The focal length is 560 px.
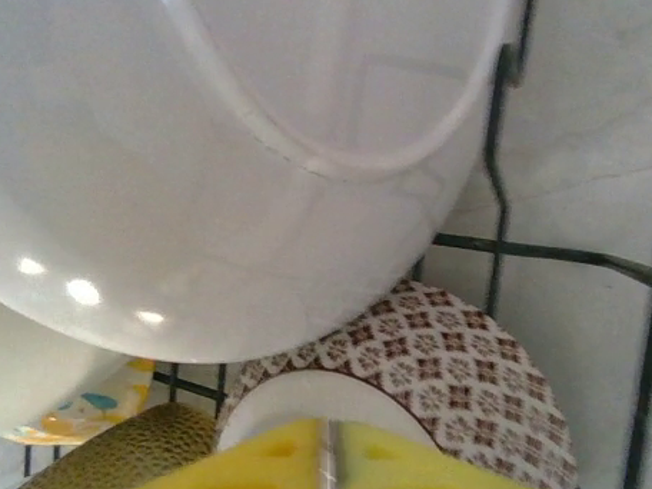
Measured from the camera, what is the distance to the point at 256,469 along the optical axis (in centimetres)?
7.3

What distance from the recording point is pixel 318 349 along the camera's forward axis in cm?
15.1

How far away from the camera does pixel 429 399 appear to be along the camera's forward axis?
14.0 centimetres

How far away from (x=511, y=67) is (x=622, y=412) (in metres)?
0.121

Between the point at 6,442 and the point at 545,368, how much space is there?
12.61 inches

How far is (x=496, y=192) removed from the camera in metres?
0.199

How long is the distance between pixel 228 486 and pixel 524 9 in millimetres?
183

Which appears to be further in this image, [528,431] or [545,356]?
[545,356]

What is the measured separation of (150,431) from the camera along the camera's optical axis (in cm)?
21.0

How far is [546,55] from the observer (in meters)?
0.189

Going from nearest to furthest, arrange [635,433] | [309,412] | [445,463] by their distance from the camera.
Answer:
1. [445,463]
2. [309,412]
3. [635,433]

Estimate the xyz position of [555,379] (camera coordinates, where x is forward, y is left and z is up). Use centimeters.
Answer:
(19.1, -7.8, -4.6)

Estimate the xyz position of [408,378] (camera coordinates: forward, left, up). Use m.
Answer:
(0.144, -0.021, -0.034)

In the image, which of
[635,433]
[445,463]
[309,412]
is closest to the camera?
[445,463]

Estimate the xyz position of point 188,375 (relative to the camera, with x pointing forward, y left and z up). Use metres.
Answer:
(0.249, 0.061, -0.058)

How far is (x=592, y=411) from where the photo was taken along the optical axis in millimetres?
186

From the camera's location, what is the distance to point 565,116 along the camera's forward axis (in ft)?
0.613

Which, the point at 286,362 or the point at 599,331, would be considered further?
the point at 599,331

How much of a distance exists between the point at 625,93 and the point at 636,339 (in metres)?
0.079

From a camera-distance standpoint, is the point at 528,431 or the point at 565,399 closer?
the point at 528,431

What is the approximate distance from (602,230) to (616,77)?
4.9cm

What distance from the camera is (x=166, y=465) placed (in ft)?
0.639

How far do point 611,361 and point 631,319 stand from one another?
0.049 ft
